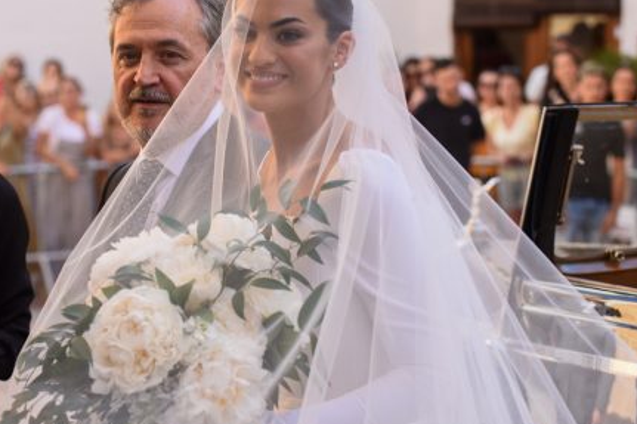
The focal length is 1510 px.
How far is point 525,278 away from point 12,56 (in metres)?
13.6

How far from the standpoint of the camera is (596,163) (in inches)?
237

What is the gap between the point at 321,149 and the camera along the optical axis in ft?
9.36

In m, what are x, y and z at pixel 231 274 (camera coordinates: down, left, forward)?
(0.11, 0.16, 2.72)

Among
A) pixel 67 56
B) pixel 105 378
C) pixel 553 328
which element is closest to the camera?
pixel 105 378

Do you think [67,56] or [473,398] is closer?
[473,398]

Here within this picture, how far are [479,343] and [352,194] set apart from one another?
42cm

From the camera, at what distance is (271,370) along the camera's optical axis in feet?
8.75

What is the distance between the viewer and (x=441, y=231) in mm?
2883

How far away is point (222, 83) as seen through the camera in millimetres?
2974

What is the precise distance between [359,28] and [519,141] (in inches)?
419

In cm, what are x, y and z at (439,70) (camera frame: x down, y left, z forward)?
(-120, -102, 1277)

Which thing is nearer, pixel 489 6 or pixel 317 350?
pixel 317 350

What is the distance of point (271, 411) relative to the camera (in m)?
2.67

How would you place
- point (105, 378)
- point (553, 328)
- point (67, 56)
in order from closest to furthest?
point (105, 378), point (553, 328), point (67, 56)

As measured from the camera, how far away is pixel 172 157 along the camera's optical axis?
3.00 metres

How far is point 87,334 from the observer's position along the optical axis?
105 inches

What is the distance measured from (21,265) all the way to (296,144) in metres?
1.16

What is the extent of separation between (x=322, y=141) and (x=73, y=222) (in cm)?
924

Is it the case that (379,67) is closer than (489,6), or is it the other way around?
(379,67)

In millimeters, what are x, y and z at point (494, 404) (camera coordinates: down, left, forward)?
(371, -339, 2913)

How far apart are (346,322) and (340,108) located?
434 mm

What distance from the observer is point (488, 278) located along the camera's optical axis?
3107 millimetres
